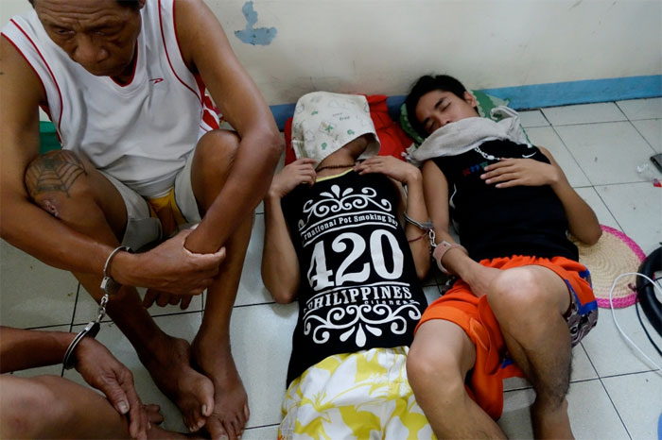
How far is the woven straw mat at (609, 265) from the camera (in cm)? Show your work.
Edge pixels: (606, 225), (606, 309)
Actual size ≈ 26.1 cm
Apparent size = 309 - 225 = 84 px
Focal length ≈ 500 px
Depth = focal length × actual size / apparent size = 500 × 26.1 / 84 = 155.4 cm
